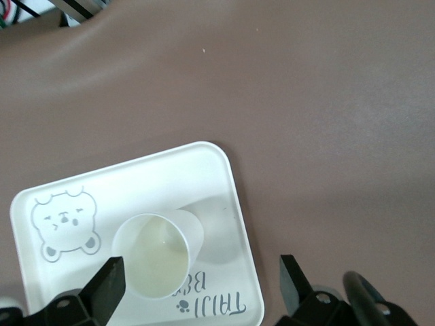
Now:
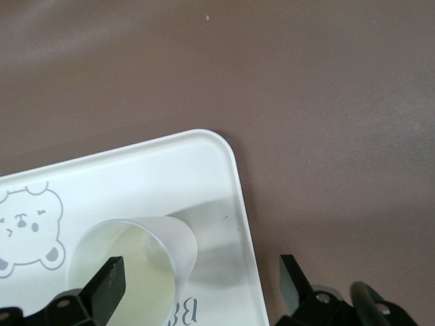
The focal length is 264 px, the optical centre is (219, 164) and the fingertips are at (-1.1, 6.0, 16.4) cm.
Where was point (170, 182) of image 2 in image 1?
[179, 183]
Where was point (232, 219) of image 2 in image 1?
[229, 209]
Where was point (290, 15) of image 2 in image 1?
[270, 46]
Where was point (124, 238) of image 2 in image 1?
[147, 227]
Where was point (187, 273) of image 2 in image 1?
[196, 253]
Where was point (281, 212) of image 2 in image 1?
[267, 203]
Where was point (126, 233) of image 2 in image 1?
[149, 224]
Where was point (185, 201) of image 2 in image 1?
[192, 197]
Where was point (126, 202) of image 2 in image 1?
[146, 199]
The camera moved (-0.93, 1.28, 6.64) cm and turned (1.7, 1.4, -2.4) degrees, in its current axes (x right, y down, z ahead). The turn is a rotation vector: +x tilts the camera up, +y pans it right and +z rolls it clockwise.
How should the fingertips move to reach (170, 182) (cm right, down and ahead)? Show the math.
Same point in image 1: (179, 183)
Lens distortion: small
Without the rotation = (179, 183) rotated by (-1.7, -1.4, 2.4) degrees = (171, 189)
Parallax in y = 189 - 182 = 7 px, too small to triangulate
Depth by eye ~ 24.6 cm
Right of the camera = (x - centre x) * depth / focal length = (170 - 219) * 24.6 / 264 = -4.6 cm
Down from the camera = (y - centre y) * depth / focal length = (182 - 164) * 24.6 / 264 = 1.7 cm
From the fingertips = (right, down, depth) - fingertips = (-4.6, 1.7, 24.6) - (-1.1, 6.0, 16.4) = (-3.5, -4.3, 8.2) cm
Would closing now pinch that exact spot? no
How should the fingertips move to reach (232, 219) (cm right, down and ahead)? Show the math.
Same point in image 1: (229, 209)
Lens distortion: small
Without the rotation = (229, 209) rotated by (-1.7, -1.4, 2.4) degrees = (221, 217)
Parallax in x = 221 - 232 = -11 px
Pixels from centre = 221 - 219 = 2 px
Depth = (focal length * move right - pixels from centre * move ahead) / parallax = (264 * (-0.93) - 2 * 6.64) / (-11) = (-245.52 - 13.28) / (-11) = -258.8 / (-11) = 23.5 cm
Right of the camera = (x - centre x) * depth / focal length = (232 - 219) * 23.5 / 264 = 1.2 cm
Down from the camera = (y - centre y) * depth / focal length = (219 - 164) * 23.5 / 264 = 4.9 cm
From the fingertips = (right, down, depth) - fingertips = (1.2, 4.9, 23.5) - (-1.1, 6.0, 16.4) = (2.3, -1.1, 7.1) cm
Would closing now pinch that exact spot? no
